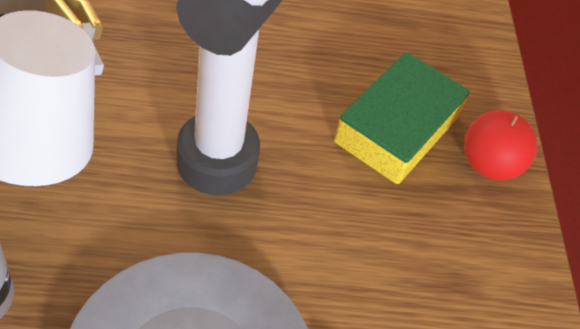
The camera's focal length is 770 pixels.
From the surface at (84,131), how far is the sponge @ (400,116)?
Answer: 28.2 cm
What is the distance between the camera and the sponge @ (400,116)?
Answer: 66.1 cm
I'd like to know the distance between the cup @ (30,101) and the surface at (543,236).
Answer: 43.0 cm
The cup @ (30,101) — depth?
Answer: 45.5 cm
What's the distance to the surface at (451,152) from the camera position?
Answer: 69.3 cm
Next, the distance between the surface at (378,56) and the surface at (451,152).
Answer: 12.8 cm
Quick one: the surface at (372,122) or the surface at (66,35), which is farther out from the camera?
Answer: the surface at (372,122)
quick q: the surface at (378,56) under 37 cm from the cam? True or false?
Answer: false
